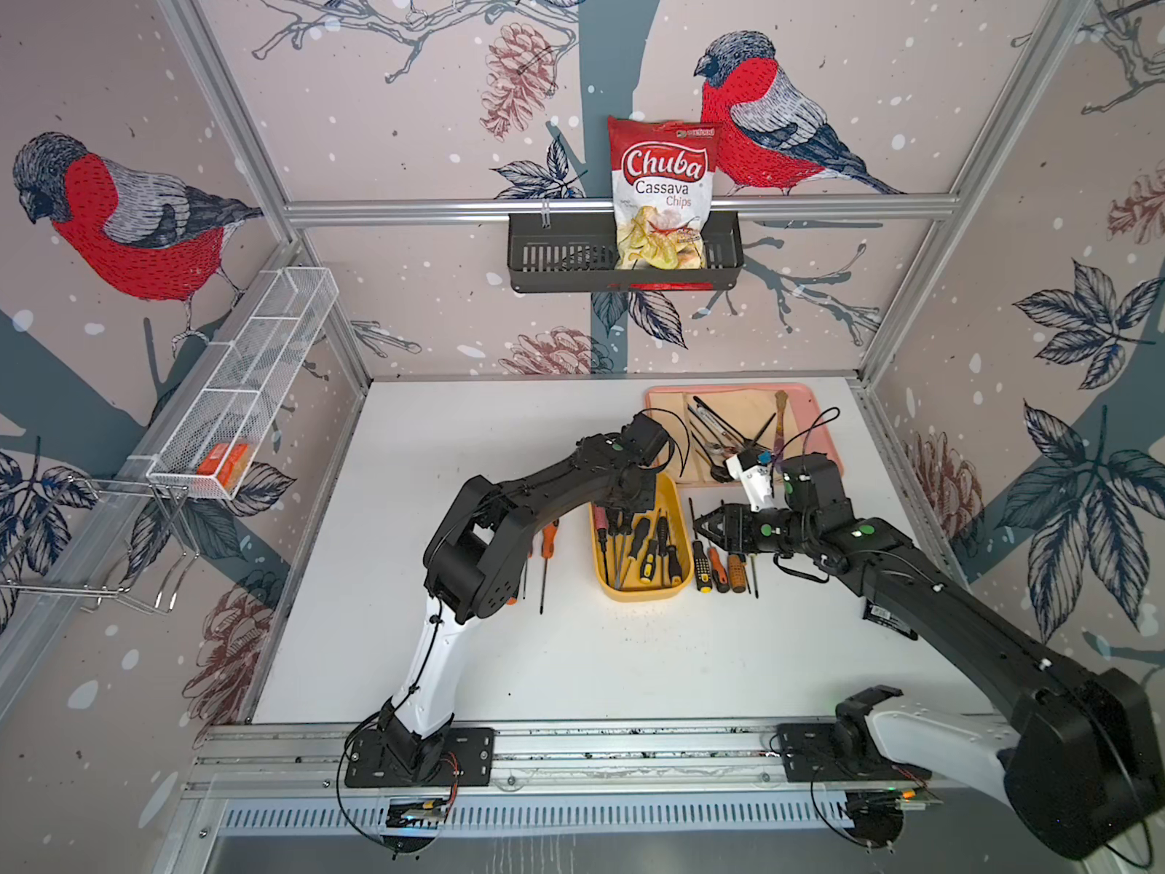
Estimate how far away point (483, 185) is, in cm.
94.3
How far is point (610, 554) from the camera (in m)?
0.94
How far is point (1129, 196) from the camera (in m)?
0.66
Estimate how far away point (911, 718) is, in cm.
59.2
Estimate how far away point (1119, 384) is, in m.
0.69
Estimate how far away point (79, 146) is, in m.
0.60
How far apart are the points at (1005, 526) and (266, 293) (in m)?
1.28
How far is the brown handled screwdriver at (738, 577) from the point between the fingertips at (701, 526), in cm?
15.8
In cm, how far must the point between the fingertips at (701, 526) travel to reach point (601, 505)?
17.1
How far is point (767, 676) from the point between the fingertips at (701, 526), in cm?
26.1
